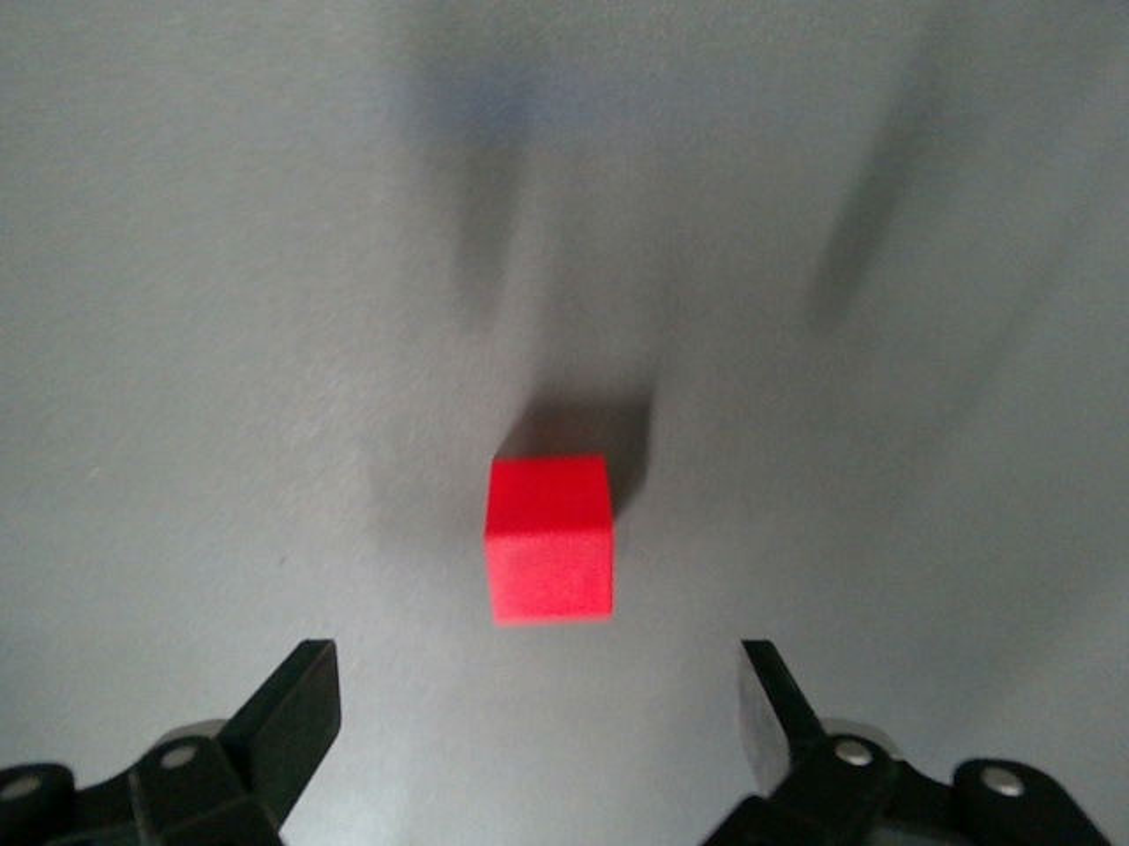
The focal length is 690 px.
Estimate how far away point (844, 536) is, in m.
0.234
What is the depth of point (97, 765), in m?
0.297
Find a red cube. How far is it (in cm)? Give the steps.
Pixel: (551, 545)
Opposite edges: (545, 459), (553, 621)
Apparent size = √((553 - 545)² + (621 - 459)²) = 162 px
Real size ≈ 4.7 cm
Distance = focal length · real size / apparent size = 690 · 4.7 / 162 = 20.0 cm
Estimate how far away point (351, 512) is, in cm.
22.0
